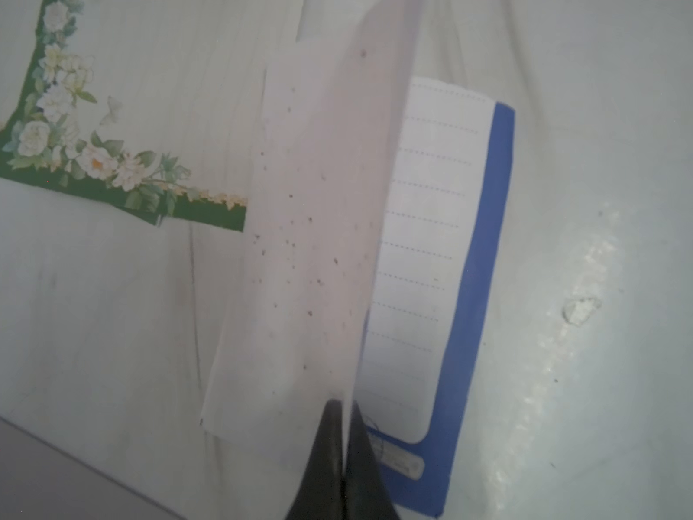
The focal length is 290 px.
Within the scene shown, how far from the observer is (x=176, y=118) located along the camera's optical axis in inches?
4.47

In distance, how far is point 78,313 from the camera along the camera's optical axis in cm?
12.1

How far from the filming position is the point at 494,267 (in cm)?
9.5

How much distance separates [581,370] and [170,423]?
0.144 metres

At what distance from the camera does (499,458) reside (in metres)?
0.094

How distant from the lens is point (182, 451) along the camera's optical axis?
0.366 feet

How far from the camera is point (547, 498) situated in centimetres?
9.1

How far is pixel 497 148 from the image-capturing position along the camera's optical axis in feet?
0.315

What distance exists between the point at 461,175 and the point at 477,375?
62 mm

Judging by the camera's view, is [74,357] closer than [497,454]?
No

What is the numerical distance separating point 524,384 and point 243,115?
0.132 m

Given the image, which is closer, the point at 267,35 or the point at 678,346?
the point at 678,346

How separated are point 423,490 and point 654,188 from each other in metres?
0.114

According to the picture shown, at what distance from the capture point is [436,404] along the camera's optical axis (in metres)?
0.096

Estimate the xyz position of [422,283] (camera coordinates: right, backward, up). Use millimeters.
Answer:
(25, -98, -7)

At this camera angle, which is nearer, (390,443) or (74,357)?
(390,443)

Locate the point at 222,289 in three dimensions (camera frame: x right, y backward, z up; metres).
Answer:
(-0.047, -0.111, -0.010)

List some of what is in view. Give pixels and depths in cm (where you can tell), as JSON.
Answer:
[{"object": "green flowery sheet", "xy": [81, 149], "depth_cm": 11.9}, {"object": "table", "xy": [607, 179], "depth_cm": 9.1}, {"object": "letter paper", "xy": [315, 224]}]
